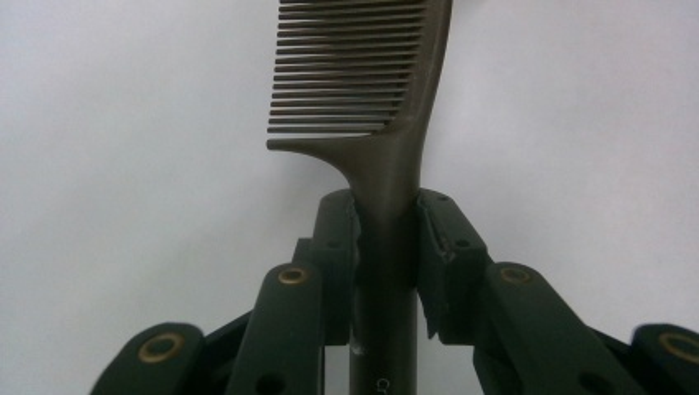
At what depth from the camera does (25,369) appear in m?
0.118

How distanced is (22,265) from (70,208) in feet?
0.080

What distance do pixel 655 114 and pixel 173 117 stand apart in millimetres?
223

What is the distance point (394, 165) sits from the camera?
0.083 metres

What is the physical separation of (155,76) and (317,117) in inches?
4.15

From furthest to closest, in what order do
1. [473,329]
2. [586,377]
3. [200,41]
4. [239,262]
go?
[200,41]
[239,262]
[473,329]
[586,377]

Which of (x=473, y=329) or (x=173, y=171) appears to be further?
(x=173, y=171)

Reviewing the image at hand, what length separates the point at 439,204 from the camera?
90 millimetres

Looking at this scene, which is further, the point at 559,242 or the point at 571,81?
the point at 571,81

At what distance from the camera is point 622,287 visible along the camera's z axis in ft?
0.482

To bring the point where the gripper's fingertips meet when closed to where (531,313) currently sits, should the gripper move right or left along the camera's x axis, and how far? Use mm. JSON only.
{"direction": "right", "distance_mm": 21}

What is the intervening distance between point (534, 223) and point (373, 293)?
97mm

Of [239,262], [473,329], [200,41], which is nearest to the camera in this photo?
[473,329]

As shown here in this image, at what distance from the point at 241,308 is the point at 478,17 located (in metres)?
0.175

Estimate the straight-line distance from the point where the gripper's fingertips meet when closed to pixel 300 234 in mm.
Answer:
39

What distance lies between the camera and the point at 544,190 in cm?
15.5

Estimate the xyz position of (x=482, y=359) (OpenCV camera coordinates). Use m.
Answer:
(0.027, 0.033, 0.072)

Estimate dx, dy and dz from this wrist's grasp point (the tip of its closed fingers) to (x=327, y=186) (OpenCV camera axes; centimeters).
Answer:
(-1.9, -1.2, 3.3)

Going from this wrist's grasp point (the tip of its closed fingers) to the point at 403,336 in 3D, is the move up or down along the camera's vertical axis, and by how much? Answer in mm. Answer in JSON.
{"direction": "down", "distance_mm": 26}

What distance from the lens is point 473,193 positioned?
15.1 cm

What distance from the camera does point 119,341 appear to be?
123mm

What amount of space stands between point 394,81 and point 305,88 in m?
0.022

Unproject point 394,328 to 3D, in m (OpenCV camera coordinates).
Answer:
(0.011, 0.031, 0.085)

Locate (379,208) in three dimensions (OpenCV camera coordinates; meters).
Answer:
(0.007, 0.002, 0.085)

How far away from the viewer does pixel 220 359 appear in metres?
0.064

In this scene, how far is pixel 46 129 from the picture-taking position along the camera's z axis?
14.1 cm

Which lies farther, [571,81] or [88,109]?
[571,81]
